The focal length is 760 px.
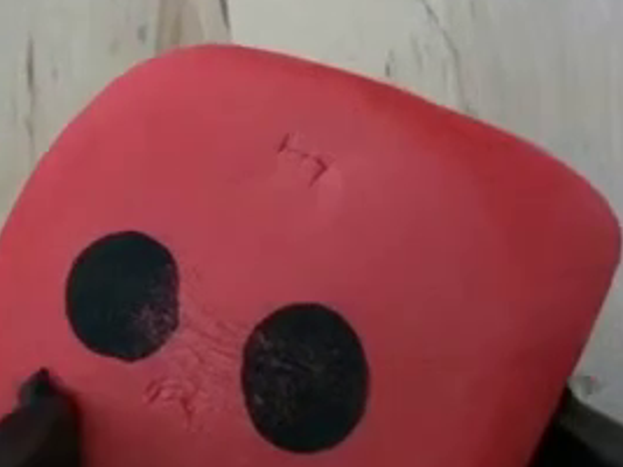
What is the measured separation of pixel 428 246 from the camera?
3.46 inches

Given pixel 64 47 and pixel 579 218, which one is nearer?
pixel 579 218

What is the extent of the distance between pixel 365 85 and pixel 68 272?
45 mm

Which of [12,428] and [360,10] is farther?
[360,10]

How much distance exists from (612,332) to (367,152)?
0.287 ft

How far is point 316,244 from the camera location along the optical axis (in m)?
0.090

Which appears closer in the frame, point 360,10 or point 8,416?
point 8,416

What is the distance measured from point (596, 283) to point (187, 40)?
0.391ft

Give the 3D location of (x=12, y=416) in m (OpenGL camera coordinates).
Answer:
(-0.036, -0.022, -0.087)

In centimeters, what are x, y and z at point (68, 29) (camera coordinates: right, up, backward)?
(-6.0, 5.0, -18.3)

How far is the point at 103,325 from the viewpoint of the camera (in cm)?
9.4

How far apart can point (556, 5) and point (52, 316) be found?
0.126m

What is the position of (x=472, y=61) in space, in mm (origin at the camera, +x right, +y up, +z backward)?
(34, 36, -169)

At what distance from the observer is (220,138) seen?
9.6cm

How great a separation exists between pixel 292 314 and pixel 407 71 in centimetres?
9.5

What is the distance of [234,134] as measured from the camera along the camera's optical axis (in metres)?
0.096

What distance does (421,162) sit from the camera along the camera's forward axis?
0.090 m

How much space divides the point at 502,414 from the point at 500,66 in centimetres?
10.1

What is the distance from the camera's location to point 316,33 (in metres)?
0.174

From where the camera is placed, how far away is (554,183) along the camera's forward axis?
9.1cm

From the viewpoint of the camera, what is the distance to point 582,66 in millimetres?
166
